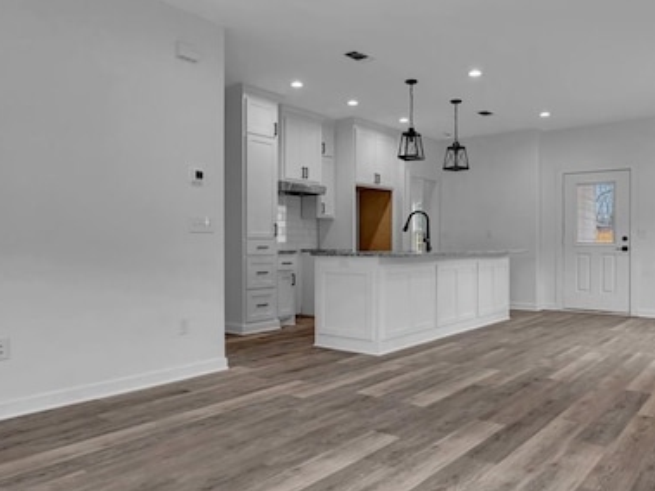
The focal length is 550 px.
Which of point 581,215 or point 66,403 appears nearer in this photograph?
point 66,403

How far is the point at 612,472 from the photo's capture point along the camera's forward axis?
2464 mm

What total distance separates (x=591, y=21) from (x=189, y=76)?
3.24 metres

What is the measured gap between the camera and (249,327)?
256 inches

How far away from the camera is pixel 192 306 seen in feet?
14.3

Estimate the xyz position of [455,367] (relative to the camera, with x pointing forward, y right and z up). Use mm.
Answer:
(4576, 1077, -1016)

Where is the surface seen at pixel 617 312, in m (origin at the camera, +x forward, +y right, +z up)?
(7.80, 4.20, -0.96)

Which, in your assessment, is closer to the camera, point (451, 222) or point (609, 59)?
point (609, 59)

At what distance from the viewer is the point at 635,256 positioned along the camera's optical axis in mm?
7655

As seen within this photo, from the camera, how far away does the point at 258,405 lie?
3.57 m

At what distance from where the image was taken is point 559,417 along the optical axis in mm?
3248

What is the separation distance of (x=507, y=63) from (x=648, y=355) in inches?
122

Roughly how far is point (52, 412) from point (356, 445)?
195 centimetres

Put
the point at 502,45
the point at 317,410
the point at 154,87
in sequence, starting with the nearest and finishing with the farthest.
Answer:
the point at 317,410 < the point at 154,87 < the point at 502,45

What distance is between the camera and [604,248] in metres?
7.93

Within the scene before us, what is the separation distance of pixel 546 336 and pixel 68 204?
4.95m

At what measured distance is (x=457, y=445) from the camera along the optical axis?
2.83m

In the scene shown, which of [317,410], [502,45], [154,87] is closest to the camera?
[317,410]

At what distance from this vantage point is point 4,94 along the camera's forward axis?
3392 millimetres

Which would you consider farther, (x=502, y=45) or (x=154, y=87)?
(x=502, y=45)

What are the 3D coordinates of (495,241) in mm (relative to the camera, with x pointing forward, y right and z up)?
(8886, 2744, 72)

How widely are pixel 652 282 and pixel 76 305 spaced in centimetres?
727

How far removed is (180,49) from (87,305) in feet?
6.66
